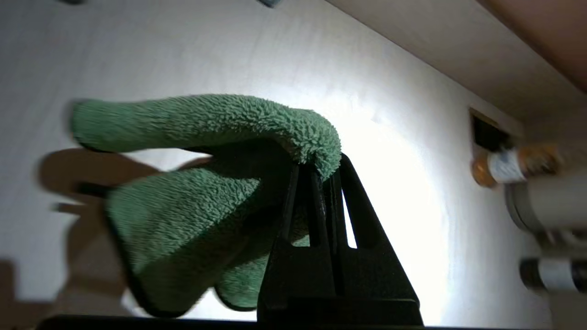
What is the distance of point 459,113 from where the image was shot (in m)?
0.687

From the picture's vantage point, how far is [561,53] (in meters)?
0.627

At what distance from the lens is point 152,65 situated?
0.352 meters

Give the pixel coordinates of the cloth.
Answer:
(206, 183)

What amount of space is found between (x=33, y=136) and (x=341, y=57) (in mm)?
444

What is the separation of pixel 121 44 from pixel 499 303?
81.0 centimetres

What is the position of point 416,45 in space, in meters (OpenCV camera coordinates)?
(0.256, -0.259, 0.618)

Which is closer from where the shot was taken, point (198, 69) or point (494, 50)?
point (198, 69)

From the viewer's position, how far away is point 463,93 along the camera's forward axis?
2.349ft

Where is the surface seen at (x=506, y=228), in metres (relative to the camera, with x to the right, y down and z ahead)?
(0.495, 0.140, 0.688)

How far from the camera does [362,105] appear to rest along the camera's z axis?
0.525m

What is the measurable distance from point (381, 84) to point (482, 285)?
0.456m

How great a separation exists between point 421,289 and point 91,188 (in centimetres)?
50.5

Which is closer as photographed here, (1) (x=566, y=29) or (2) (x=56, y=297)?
(2) (x=56, y=297)

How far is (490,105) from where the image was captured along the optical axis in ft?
2.534

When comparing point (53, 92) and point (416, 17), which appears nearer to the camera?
point (53, 92)

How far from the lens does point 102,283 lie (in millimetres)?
282

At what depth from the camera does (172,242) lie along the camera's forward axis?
5.48 inches
